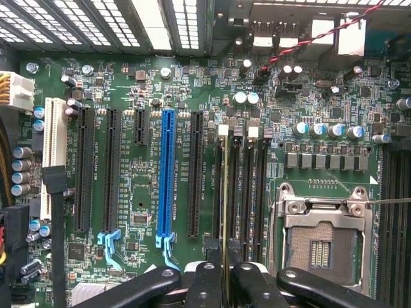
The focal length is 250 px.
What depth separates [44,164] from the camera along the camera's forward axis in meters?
0.17

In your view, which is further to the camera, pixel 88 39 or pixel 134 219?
pixel 134 219

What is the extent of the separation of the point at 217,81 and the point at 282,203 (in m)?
0.10

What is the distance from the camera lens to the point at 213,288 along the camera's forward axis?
0.09m

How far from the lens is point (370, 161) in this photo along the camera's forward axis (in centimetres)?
18.9

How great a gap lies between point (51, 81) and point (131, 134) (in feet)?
0.24

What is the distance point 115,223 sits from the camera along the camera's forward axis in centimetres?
18.7

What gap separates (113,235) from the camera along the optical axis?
0.595ft

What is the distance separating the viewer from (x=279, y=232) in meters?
0.19

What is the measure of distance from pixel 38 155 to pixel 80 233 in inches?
2.68

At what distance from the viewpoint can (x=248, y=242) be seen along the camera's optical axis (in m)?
0.19

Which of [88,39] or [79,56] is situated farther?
[79,56]

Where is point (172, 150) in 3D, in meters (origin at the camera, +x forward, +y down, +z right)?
(0.182, -0.005, -0.023)

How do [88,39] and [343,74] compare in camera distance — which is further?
[343,74]

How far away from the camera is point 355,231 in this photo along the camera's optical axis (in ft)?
0.61

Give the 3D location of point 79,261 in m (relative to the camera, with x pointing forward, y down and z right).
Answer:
(0.191, 0.080, -0.096)

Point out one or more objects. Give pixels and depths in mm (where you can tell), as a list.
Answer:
- CPU socket [321,240]: 186 mm
- ram [224,205]
- motherboard [147,84]: 190 mm

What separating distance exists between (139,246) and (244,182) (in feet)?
0.30
